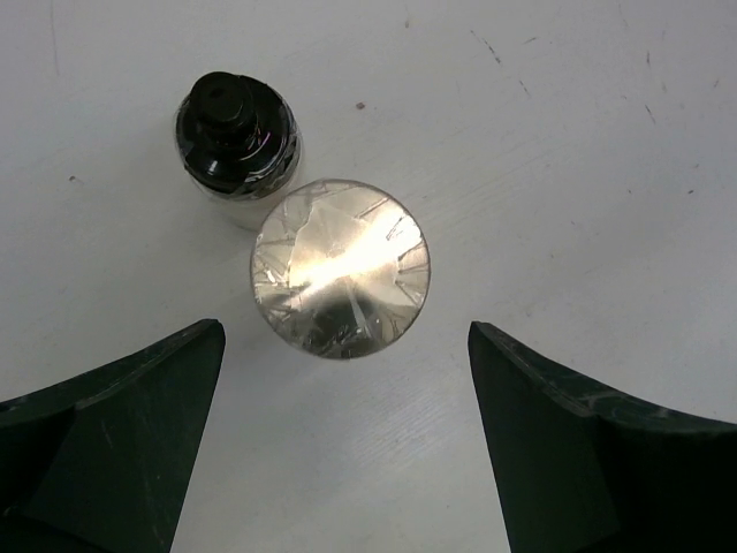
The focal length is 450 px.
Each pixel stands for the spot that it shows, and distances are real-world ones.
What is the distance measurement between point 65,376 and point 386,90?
30.2 cm

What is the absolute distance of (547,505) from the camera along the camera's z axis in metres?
0.09

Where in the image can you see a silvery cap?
[340, 267]

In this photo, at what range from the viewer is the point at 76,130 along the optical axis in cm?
31.2

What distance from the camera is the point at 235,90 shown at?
0.18 m

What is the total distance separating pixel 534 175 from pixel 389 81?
0.13 metres

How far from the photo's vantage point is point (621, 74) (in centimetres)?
35.2

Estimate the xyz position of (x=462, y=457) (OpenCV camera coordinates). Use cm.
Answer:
(7.4, 12.8, 32.5)

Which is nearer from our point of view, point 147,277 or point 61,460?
point 61,460

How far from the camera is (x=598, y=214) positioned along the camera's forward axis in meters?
0.34

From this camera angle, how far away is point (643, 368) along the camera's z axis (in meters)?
0.34

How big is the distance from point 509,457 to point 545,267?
256 millimetres

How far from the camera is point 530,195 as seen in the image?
1.115 ft

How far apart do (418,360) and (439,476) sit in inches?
3.34

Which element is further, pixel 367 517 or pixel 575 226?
pixel 575 226

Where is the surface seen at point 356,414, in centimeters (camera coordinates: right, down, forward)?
(-0.2, 9.4, 32.0)

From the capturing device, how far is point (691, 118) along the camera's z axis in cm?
35.6

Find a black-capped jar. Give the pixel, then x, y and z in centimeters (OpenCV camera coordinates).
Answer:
[238,144], at (-5.5, -6.2, 20.4)
